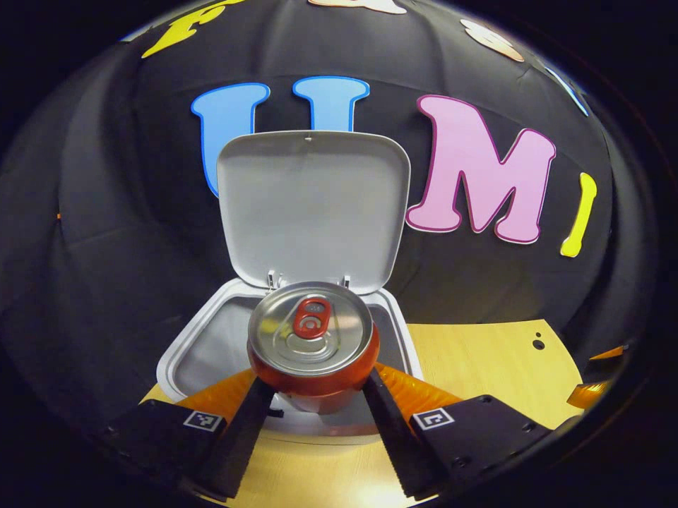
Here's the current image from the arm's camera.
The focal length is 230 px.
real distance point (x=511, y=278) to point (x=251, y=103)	75 centimetres
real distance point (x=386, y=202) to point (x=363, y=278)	11 centimetres
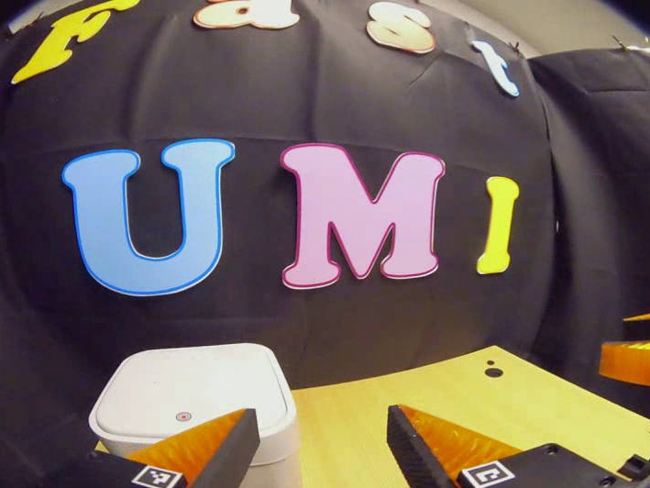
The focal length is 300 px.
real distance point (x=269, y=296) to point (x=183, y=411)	36 centimetres
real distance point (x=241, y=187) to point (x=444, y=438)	51 centimetres
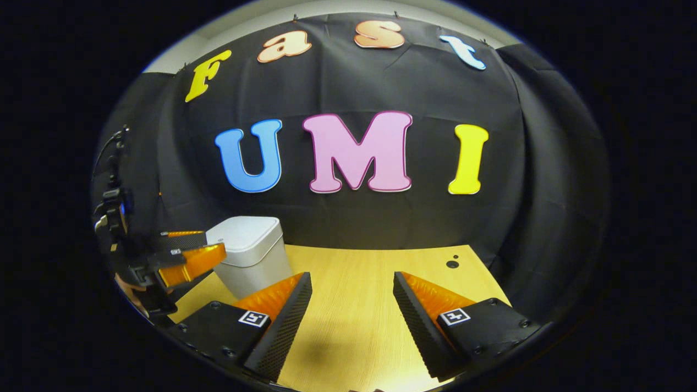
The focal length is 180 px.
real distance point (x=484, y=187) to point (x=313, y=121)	70 centimetres
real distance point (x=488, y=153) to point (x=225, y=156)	105 centimetres
